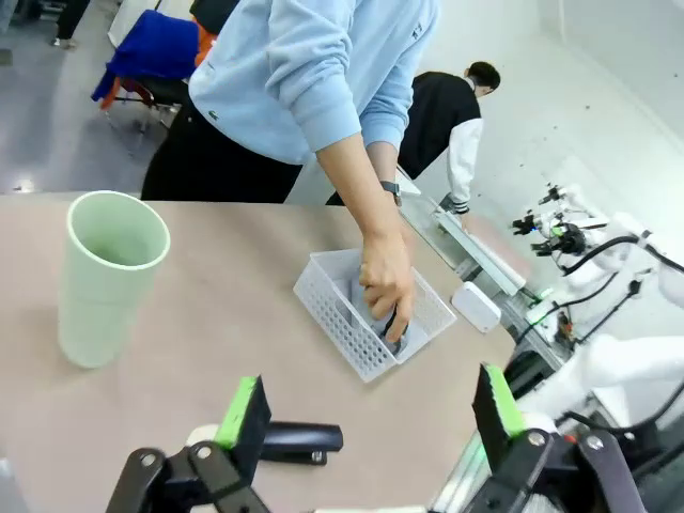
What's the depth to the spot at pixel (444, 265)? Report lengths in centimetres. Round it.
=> About 119 centimetres
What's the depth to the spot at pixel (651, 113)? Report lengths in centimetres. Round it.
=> About 215 centimetres
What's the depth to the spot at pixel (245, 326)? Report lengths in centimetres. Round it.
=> About 51 centimetres
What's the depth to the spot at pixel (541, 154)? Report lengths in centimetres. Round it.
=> About 273 centimetres
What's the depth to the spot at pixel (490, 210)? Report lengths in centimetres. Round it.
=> About 305 centimetres
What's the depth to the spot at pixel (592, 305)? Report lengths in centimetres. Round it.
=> About 240 centimetres
